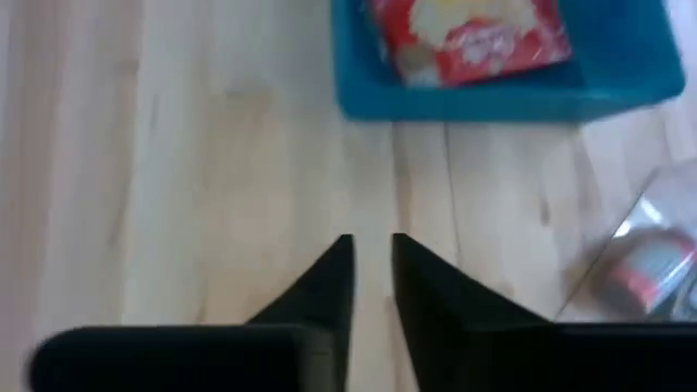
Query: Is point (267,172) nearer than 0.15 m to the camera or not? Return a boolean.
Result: false
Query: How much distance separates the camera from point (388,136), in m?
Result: about 0.27 m
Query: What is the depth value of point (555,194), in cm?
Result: about 29 cm
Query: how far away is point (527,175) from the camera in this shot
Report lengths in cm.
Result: about 29 cm
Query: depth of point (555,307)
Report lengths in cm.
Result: about 27 cm
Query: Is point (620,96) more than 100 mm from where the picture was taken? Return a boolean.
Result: true
